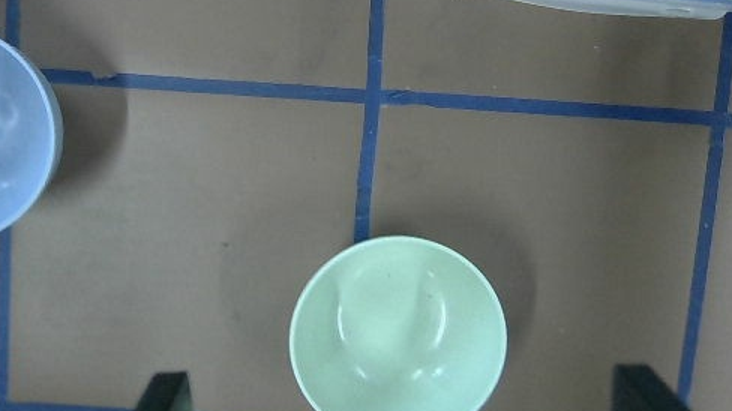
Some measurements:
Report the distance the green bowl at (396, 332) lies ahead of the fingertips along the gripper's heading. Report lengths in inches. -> around 12.1 inches
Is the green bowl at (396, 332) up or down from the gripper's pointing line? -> down
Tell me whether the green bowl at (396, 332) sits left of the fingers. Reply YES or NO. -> NO
